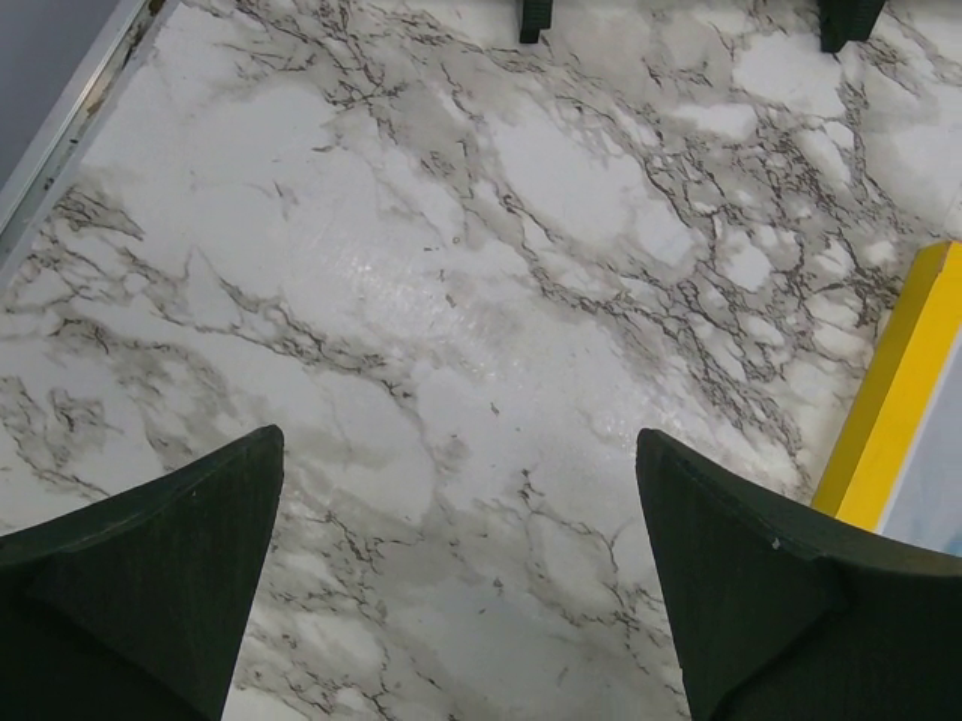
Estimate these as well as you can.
[request] From the tips of the fingers, how far is it to the yellow strip? Round it.
[reply] 24 centimetres.
